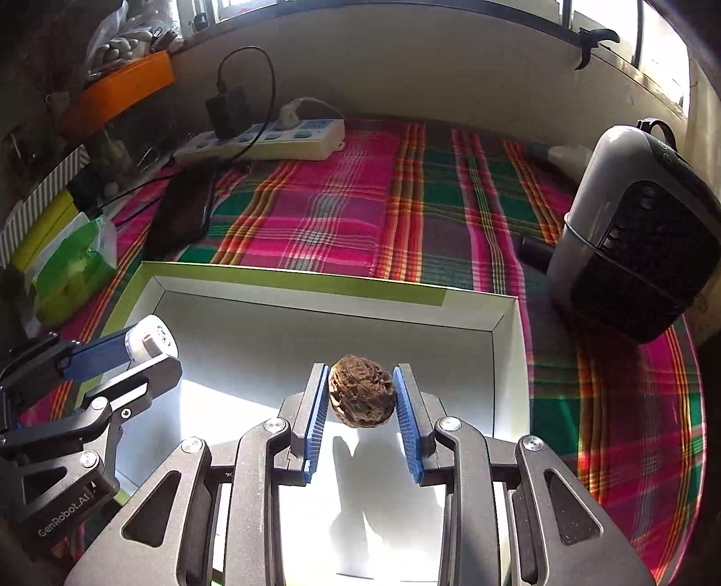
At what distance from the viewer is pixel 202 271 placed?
0.499ft

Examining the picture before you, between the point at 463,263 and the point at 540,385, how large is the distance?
9.6 cm

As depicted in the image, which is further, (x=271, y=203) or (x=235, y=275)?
(x=271, y=203)

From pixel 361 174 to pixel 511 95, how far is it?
0.897 ft

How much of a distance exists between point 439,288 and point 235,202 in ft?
0.703

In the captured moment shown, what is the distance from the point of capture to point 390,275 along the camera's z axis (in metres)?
0.179

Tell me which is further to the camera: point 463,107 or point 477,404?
point 463,107

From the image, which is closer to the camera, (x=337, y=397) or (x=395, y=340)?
(x=337, y=397)

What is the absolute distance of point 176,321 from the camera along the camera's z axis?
165mm

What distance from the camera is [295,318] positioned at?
0.161 metres

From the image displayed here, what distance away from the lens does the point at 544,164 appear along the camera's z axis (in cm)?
26.5

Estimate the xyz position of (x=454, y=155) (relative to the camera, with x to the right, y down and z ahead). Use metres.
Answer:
(0.112, -0.172, 0.278)

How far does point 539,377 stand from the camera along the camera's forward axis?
0.436 ft

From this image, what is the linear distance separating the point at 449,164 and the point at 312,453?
0.968 ft

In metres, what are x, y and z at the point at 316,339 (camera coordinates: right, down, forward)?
(-0.023, 0.021, 0.153)

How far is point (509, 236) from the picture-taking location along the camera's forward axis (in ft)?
0.650

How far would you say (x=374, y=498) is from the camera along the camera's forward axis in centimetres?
10.6

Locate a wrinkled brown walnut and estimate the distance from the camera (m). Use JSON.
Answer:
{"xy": [363, 397], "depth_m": 0.101}
